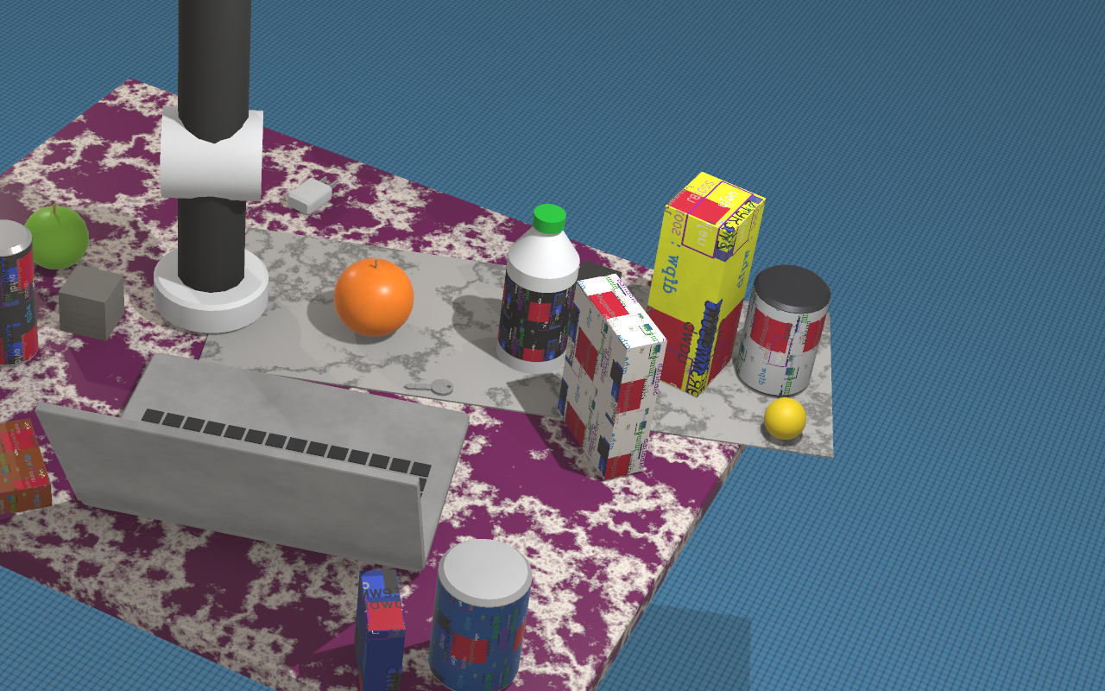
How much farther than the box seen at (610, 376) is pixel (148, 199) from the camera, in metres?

It's 0.32 metres farther away.

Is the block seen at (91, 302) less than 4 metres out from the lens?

yes

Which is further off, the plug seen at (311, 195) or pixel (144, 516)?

The farther one is the plug seen at (311, 195).

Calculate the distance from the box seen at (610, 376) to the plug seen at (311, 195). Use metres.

Approximately 0.48 metres.

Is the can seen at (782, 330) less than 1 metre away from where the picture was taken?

no

